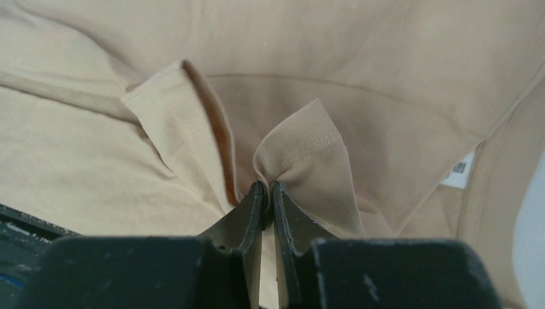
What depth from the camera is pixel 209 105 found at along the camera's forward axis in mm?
170

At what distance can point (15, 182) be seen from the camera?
0.919 ft

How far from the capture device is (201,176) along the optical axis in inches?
7.53

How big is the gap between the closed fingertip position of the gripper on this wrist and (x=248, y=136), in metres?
0.061

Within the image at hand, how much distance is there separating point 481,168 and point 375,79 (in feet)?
0.269

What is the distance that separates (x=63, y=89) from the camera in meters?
0.249

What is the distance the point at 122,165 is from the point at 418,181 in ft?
0.754

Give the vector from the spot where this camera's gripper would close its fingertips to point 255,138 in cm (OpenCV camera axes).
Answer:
(-1.0, -3.0, 4.9)

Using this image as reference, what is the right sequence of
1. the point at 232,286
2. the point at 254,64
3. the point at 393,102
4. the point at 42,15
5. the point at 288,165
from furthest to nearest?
the point at 42,15 > the point at 254,64 > the point at 393,102 > the point at 288,165 > the point at 232,286

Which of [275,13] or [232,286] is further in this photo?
[275,13]

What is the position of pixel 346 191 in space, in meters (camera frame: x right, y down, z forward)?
(0.041, 0.019, 0.149)

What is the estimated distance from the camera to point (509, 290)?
0.166 metres

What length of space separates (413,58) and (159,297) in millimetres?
184

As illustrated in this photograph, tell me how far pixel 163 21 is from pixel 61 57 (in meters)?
0.111

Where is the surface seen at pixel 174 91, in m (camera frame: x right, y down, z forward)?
(-0.058, -0.038, 0.165)

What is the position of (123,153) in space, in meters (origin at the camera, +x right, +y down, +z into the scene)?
(-0.126, -0.002, 0.236)

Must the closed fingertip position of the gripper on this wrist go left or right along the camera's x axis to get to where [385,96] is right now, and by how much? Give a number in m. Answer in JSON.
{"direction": "right", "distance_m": 0.073}

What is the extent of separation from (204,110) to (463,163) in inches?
6.23

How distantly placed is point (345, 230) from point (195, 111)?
111mm

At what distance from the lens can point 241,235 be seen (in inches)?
3.05

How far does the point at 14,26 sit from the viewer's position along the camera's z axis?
0.258 meters

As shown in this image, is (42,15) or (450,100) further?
(42,15)

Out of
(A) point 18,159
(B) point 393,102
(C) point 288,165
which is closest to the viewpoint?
(C) point 288,165

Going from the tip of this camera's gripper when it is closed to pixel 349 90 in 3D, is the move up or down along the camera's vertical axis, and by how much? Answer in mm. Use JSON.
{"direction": "up", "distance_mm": 59}

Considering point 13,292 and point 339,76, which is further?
point 13,292

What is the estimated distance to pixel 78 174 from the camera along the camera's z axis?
0.253m

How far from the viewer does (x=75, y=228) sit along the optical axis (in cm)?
26.4
